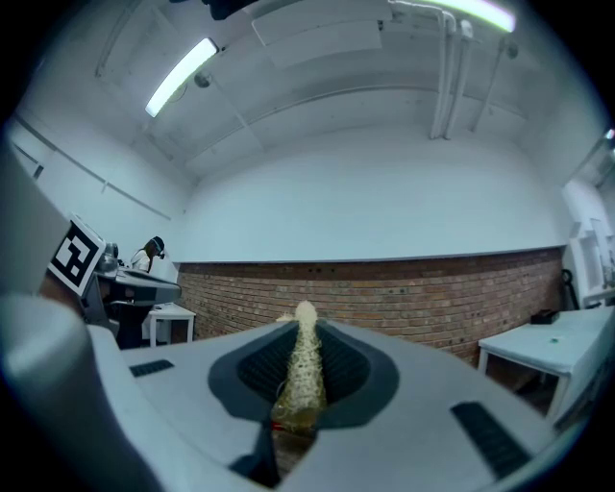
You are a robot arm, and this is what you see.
Give me the depth of the spot at (248, 240). Round it. Tell me briefly.
1.4 m or so.
If you measured straight from the spot at (323, 239) to the spot at (248, 253) with a ruler, what would you get? Round it. Tell me briefly.
roughly 0.7 m
Under 0.9 m from the camera, the spot at (294, 123)?
No
How far is the spot at (248, 253) from me, looking through this camera? Round it. Tell me briefly.
Maybe 1.3 m.
What distance separates the spot at (258, 169) from the camera? Round it. Tell me briefly.
About 1.7 m from the camera.
Measure the spot at (258, 169) to the spot at (425, 177), straight line. Round it. Tell me briefly.
Approximately 1.9 m.
How far from the camera would you say the spot at (416, 164) is? Round it. Answer in a sentence.
The depth is 1.1 m.
